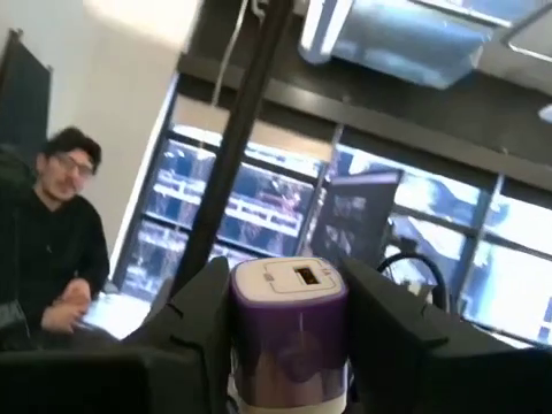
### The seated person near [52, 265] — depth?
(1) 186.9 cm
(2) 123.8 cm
2

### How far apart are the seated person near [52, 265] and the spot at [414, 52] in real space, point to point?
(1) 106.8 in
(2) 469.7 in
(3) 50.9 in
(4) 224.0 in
1

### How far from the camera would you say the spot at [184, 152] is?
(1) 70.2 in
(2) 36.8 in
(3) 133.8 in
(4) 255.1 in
3

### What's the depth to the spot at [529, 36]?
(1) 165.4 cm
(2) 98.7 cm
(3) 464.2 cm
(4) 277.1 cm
4

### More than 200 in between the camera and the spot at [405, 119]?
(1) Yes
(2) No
2

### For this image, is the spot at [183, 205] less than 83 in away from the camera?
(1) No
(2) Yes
1

